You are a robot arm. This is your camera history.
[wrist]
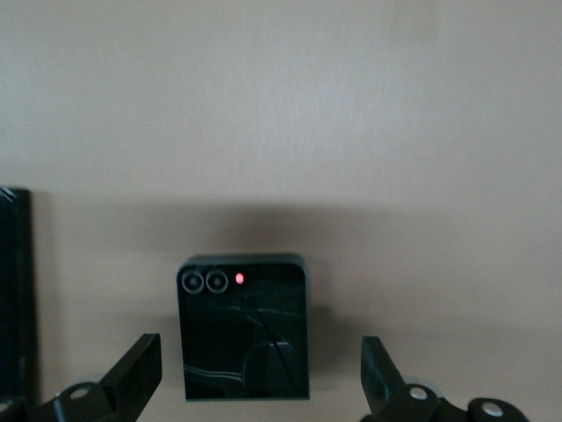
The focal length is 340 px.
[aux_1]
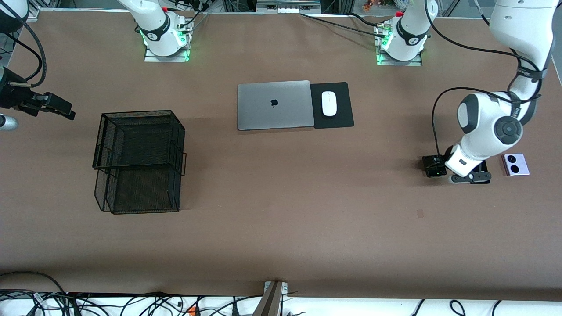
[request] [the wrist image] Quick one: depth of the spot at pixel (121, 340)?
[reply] 209 mm
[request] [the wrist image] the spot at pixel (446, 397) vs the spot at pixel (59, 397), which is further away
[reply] the spot at pixel (446, 397)
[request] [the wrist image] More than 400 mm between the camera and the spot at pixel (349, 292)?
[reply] no
